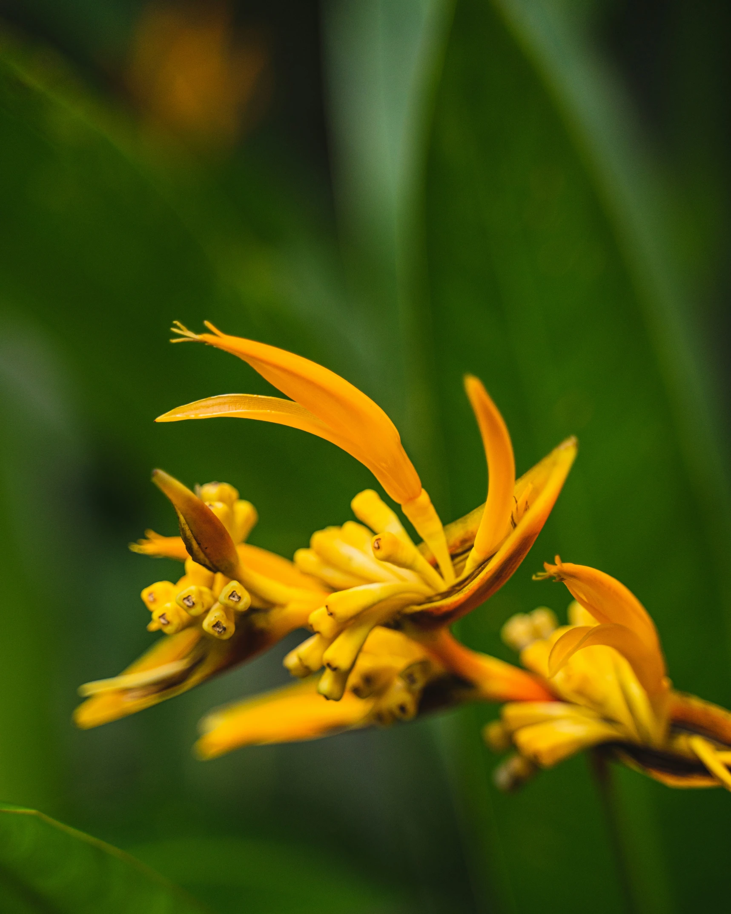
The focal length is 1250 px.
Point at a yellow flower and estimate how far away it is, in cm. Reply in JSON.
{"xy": [335, 575], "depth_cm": 24.5}
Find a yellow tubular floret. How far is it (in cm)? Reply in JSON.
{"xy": [495, 473], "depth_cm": 22.9}
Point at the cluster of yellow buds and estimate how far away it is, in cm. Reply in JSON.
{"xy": [201, 578], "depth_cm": 23.8}
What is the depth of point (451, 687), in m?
0.256
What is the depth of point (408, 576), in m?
0.239
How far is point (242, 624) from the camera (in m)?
0.241
